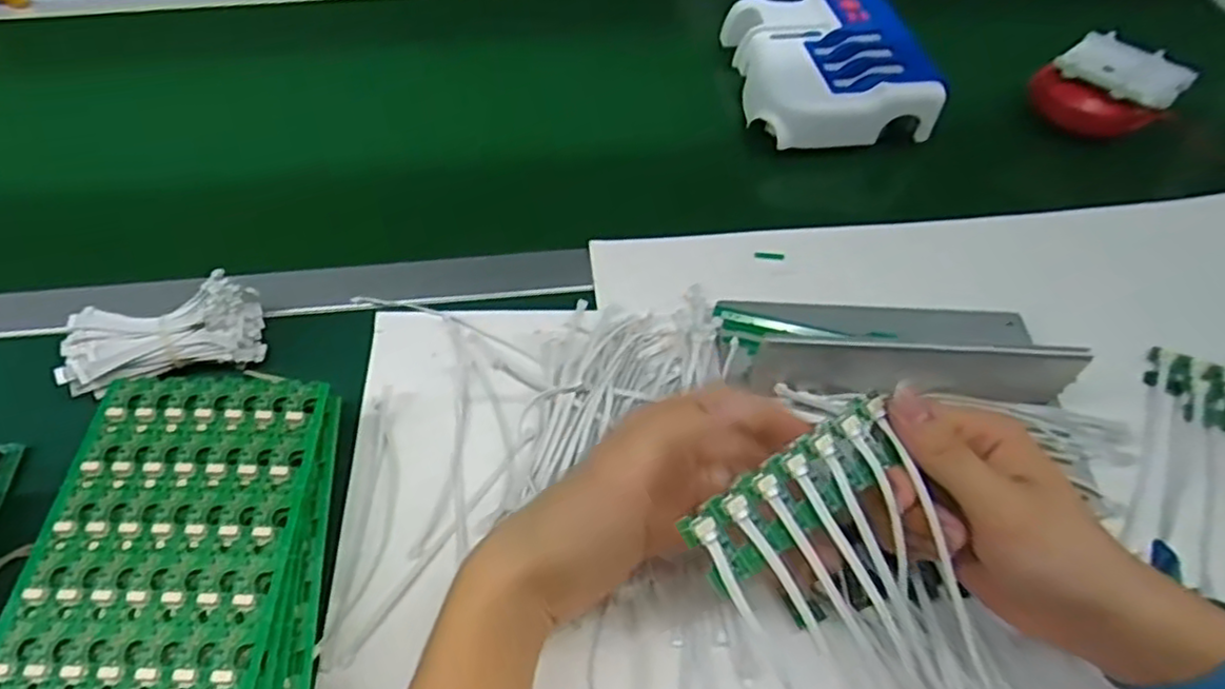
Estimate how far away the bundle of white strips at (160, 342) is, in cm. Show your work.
Opposite edges: (53, 370), (265, 325)
Actual span ≈ 13.7 cm
Span in the image = √((265 − 53)² + (370 − 325)²) = 217 px
Focal length ≈ 710 px
Depth = focal length × actual span ÷ span in the image = 710 × 13.7 ÷ 217 = 44.8 cm
